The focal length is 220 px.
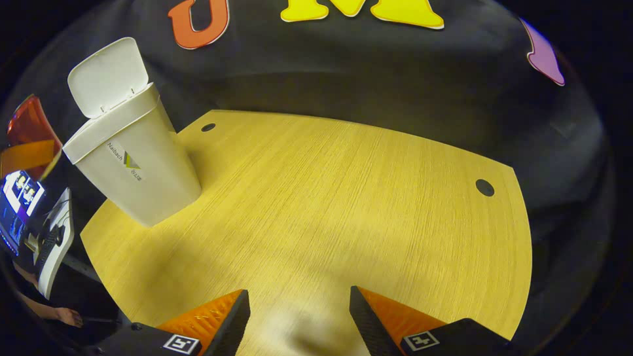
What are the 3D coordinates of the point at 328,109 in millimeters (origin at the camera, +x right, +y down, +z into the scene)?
(38, -223, 576)

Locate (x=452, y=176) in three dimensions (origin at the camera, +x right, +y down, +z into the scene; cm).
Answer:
(31.7, -1.3, 41.9)

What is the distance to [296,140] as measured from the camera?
554 millimetres

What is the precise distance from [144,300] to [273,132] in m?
0.591

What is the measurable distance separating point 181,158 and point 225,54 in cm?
39.5

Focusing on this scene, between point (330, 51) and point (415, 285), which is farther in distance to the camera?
point (330, 51)

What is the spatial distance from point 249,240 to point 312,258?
11.9cm

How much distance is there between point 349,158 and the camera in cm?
48.4

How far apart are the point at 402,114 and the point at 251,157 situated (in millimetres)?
412

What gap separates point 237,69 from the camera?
530 millimetres

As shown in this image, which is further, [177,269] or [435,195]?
[435,195]

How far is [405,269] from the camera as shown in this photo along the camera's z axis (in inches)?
10.97

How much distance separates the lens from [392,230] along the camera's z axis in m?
0.335

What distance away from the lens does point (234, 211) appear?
1.286 feet

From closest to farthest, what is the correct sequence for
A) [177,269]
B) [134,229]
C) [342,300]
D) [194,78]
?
1. [342,300]
2. [177,269]
3. [134,229]
4. [194,78]

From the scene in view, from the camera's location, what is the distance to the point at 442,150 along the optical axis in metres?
0.487

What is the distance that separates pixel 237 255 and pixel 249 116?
1.834 feet

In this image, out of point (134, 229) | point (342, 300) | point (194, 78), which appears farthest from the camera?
point (194, 78)

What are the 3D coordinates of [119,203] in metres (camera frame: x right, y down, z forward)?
(-0.401, 0.046, 0.285)

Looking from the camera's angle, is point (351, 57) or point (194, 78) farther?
point (194, 78)

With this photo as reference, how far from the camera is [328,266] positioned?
29.5cm

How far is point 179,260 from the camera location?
30.7 cm

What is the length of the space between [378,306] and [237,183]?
41.5cm
